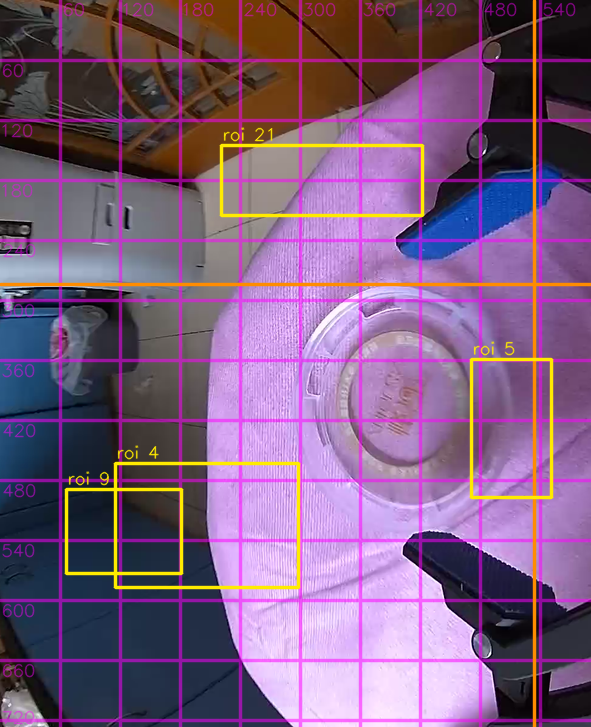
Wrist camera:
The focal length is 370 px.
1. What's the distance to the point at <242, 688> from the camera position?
19.3 inches.
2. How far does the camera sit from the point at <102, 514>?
51.0 inches.
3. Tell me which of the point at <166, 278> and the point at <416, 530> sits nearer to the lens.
The point at <416, 530>.
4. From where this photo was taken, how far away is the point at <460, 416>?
4.7 inches.
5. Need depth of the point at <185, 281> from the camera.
42.7 inches.
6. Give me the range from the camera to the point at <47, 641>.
20.5 inches.
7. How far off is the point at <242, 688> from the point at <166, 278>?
41.2 inches.
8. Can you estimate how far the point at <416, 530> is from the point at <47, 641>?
36.0 inches.
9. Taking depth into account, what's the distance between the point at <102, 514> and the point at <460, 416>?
61.8 inches.
